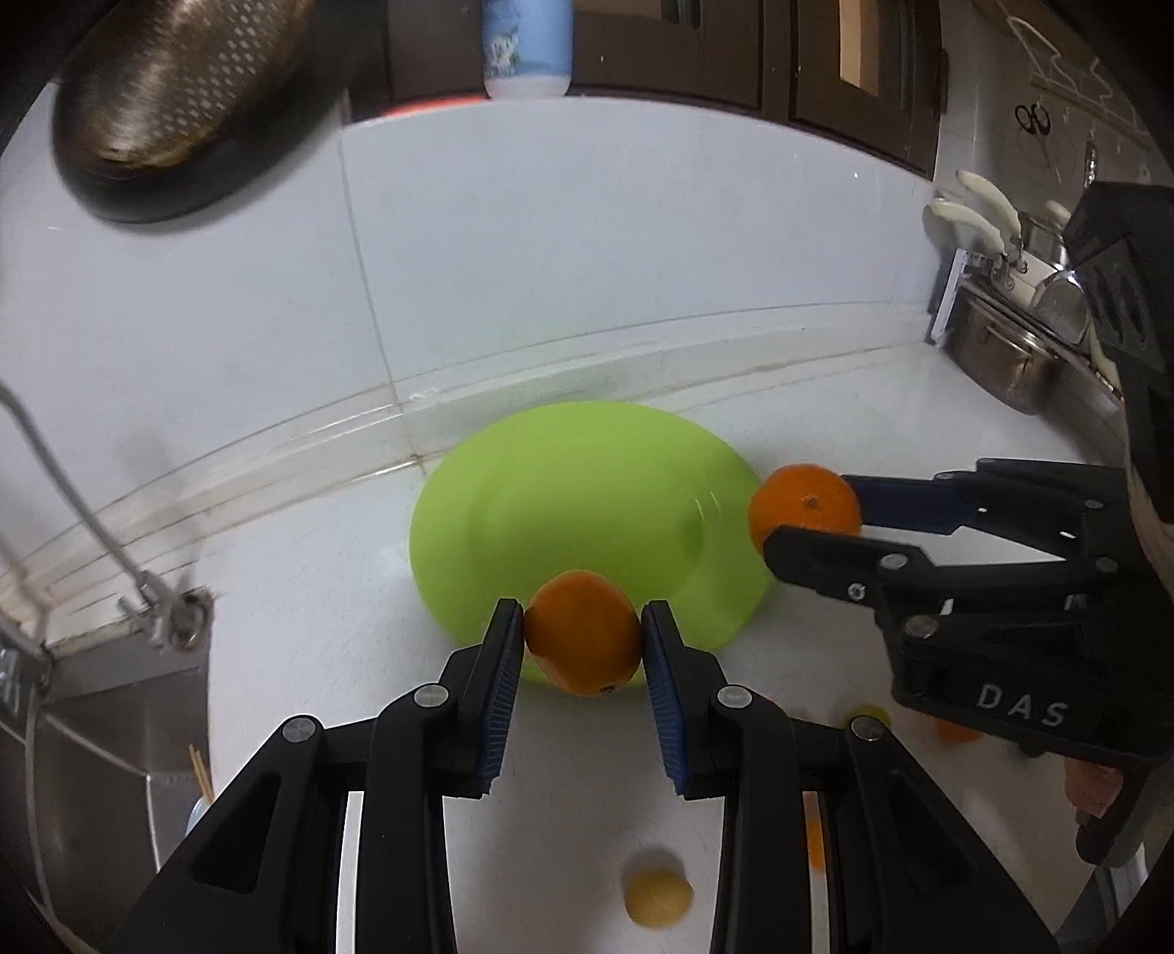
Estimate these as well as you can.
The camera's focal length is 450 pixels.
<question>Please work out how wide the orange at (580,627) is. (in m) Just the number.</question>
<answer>0.028</answer>
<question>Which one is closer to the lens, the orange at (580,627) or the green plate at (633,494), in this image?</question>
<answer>orange</answer>
